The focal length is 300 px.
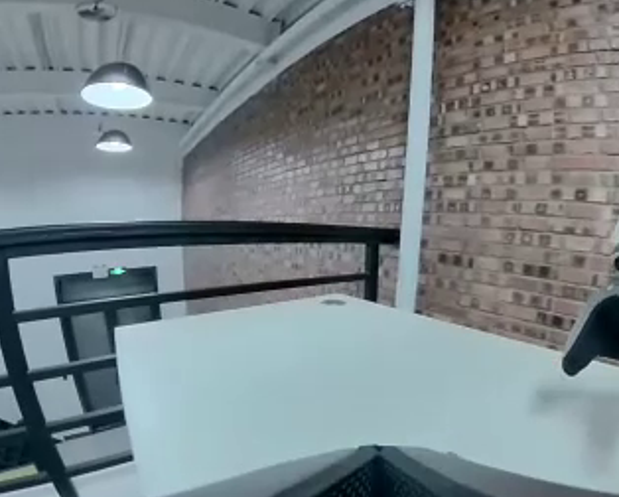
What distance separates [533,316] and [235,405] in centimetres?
113.8

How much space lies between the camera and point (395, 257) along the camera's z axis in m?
1.560

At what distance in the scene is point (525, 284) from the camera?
37.91 inches

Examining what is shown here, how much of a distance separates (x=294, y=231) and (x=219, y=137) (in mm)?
3302

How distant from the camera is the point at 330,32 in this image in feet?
6.654

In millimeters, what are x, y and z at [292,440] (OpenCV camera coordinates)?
(-22, 172, 239)

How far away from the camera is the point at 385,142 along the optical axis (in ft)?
5.281

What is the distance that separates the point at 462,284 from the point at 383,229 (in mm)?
467

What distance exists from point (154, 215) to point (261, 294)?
11.887 feet

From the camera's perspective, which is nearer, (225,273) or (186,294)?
(186,294)

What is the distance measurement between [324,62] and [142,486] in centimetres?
246.7

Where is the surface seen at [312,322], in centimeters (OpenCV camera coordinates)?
(0.3, 15.2, 60.7)

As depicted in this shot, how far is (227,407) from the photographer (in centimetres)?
29.9

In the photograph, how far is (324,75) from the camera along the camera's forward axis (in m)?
2.090

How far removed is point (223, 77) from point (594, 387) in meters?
4.663

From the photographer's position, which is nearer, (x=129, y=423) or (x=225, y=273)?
(x=129, y=423)

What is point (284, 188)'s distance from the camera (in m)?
2.505

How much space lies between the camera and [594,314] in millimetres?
205

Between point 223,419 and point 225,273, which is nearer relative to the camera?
point 223,419

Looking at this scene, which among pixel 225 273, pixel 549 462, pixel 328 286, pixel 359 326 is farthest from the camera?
pixel 225 273

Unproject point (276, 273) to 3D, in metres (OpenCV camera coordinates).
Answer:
(-0.289, 0.213, 2.671)

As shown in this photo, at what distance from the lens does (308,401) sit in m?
0.307

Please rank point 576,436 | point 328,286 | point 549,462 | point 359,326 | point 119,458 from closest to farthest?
point 549,462, point 576,436, point 359,326, point 119,458, point 328,286
